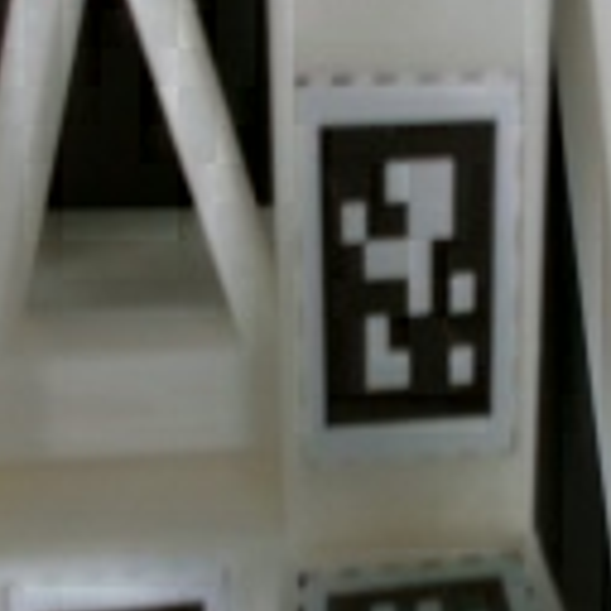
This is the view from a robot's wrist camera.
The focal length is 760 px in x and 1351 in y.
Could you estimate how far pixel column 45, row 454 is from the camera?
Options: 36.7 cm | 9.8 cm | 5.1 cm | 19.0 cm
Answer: 9.8 cm
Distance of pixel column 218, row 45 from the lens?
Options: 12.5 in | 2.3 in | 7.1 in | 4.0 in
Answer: 7.1 in
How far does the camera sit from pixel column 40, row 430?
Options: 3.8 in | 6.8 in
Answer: 3.8 in
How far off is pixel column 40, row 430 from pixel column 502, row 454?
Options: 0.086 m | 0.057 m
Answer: 0.057 m
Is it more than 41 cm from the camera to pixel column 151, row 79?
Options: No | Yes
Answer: No
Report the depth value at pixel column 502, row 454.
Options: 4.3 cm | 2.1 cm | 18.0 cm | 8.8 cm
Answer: 8.8 cm
